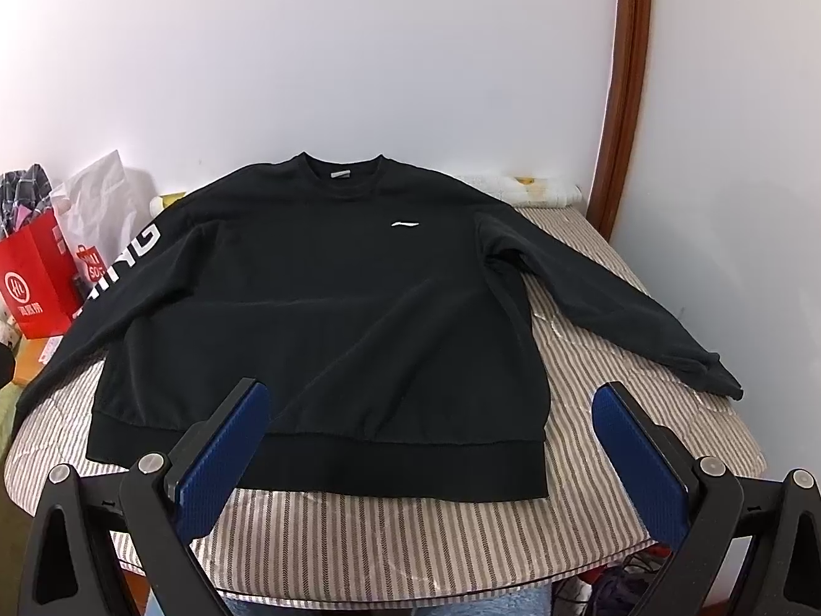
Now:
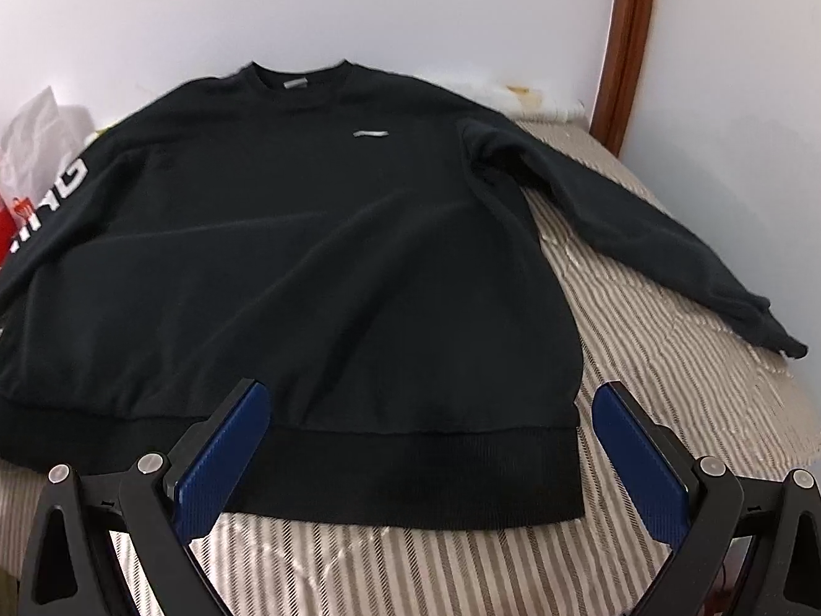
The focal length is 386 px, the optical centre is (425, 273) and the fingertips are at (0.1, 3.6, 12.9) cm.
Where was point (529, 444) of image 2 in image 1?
[514, 452]
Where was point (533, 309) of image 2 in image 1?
[520, 368]
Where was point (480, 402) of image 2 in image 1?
[483, 425]
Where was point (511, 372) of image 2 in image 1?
[504, 408]
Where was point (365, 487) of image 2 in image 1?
[411, 477]
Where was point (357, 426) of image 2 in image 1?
[407, 439]
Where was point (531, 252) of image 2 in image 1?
[523, 331]
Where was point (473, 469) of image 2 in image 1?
[478, 466]
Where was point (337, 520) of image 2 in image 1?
[392, 496]
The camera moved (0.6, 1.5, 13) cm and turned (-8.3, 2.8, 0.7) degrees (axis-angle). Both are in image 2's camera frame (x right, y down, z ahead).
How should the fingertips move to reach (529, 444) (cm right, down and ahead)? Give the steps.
Same point in image 1: (514, 452)
Lens distortion: too large to triangulate
Depth ≈ 18.7 cm
Right of the camera ≈ 5.6 cm
Down from the camera ≈ 9.2 cm
Offset = (right, down, depth) - fingertips = (5.6, 9.2, 18.7) - (0.1, 3.6, 12.9) = (5.5, 5.6, 5.8) cm
Is that point where the fingertips would close? no
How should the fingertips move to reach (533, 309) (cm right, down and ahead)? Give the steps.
Same point in image 1: (520, 368)
Lens distortion: too large to triangulate
Depth ≈ 24.5 cm
Right of the camera ≈ 7.0 cm
Down from the camera ≈ 2.4 cm
Offset = (right, down, depth) - fingertips = (7.0, 2.4, 24.5) - (0.1, 3.6, 12.9) = (6.9, -1.2, 11.6) cm
Is that point where the fingertips would close? no
